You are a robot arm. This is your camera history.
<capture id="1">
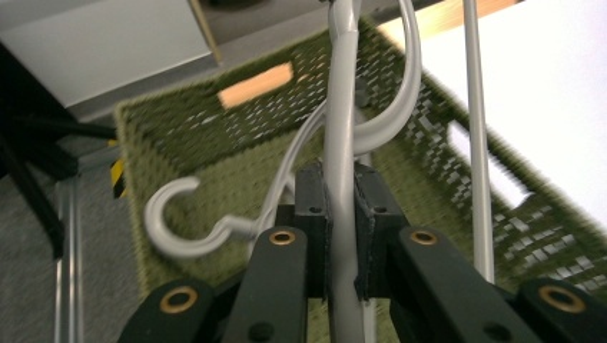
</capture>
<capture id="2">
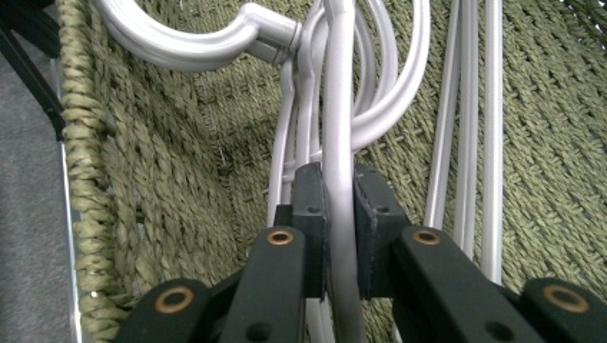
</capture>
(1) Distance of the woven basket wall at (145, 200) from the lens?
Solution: approx. 9.7 cm
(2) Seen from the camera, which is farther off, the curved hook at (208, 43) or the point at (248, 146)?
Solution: the point at (248, 146)
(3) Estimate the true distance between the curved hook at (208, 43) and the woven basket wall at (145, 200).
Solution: approx. 6.6 cm
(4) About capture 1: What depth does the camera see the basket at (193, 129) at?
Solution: approx. 33.0 cm
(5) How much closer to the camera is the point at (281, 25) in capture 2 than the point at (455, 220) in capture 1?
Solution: 16.7 cm
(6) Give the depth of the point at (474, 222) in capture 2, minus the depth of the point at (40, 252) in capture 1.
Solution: -86.6 cm
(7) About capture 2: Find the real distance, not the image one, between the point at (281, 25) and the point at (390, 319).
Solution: approx. 15.5 cm
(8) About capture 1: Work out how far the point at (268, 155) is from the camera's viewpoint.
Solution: approx. 36.8 cm
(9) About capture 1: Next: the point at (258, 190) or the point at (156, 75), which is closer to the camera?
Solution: the point at (258, 190)
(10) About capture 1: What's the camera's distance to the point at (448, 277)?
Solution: approx. 5.9 cm
